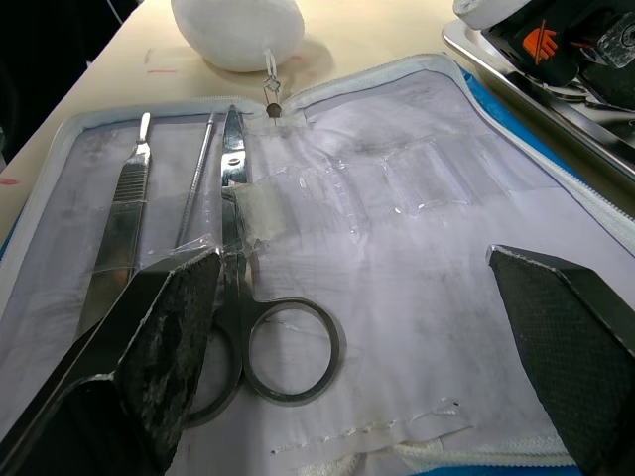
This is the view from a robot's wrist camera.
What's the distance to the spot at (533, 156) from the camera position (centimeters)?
14.0 cm
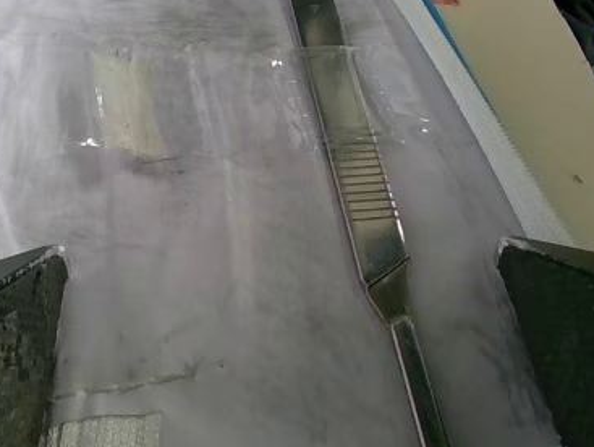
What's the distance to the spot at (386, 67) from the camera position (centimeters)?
13.7 cm
